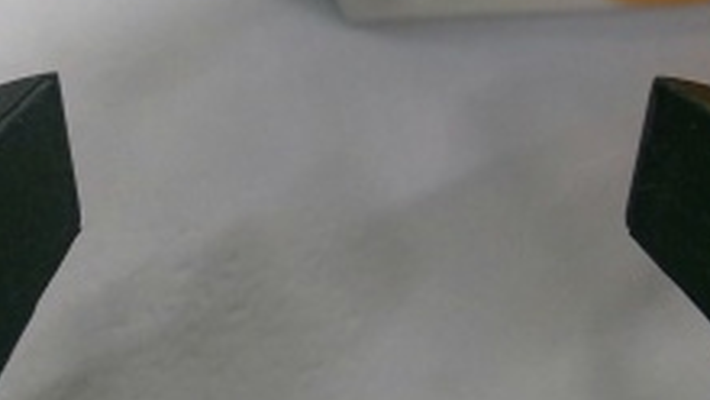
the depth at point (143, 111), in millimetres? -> 141 mm.
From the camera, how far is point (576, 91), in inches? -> 6.2 in.
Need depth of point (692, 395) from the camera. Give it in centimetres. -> 13.4 cm.
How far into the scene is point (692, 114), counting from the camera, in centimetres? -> 9.4 cm.
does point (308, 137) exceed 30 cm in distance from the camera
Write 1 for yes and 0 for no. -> 0
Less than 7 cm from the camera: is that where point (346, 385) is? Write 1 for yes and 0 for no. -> 0
